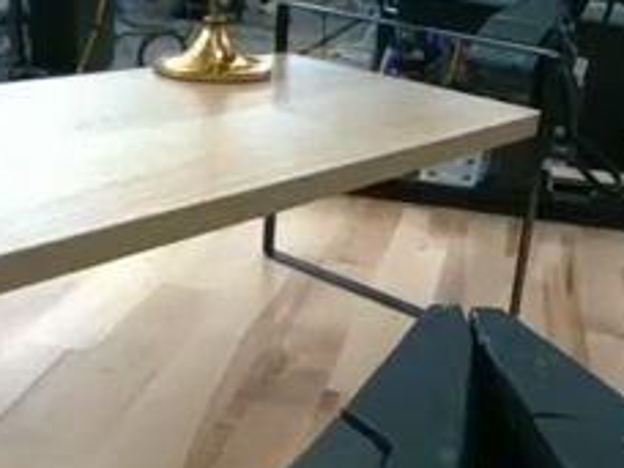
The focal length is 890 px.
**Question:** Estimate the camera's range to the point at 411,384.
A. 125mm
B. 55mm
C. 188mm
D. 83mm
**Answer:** D

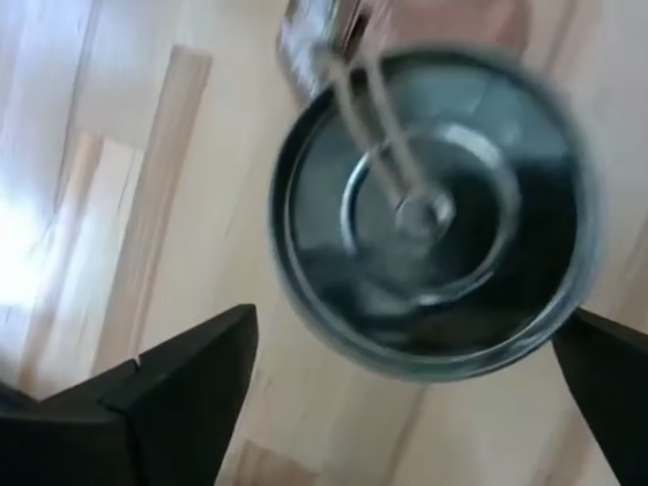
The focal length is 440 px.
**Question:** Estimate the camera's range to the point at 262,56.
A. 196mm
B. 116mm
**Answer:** A

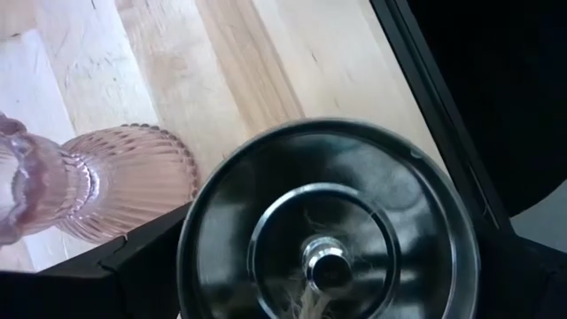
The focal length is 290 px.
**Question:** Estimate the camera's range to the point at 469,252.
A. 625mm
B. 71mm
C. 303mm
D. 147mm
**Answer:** B

